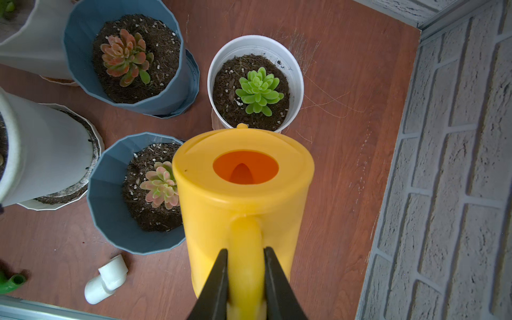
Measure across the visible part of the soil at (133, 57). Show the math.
Physical span ≈ 12.3 cm
Opposite edges: (95, 71), (180, 40)
Span in the image = √((180 − 95)² + (71 − 40)²) = 90 px
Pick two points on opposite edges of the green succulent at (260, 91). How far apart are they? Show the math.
Physical span ≈ 6.5 cm
Opposite edges: (249, 71), (272, 113)
Span in the image = √((272 − 249)² + (113 − 71)²) = 48 px
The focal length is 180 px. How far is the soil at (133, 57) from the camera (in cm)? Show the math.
Depth = focal length × physical span ÷ span in the image = 180 × 12.3 ÷ 90 = 24.6 cm
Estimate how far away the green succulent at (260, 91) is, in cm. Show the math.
Depth = focal length × physical span ÷ span in the image = 180 × 6.5 ÷ 48 = 24.4 cm
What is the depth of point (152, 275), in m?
0.337
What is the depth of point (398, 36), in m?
0.405
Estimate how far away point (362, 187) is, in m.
0.391
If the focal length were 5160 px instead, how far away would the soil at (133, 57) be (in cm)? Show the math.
Depth = focal length × physical span ÷ span in the image = 5160 × 12.3 ÷ 90 = 705.2 cm
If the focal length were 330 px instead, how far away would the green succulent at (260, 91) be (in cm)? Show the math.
Depth = focal length × physical span ÷ span in the image = 330 × 6.5 ÷ 48 = 44.7 cm
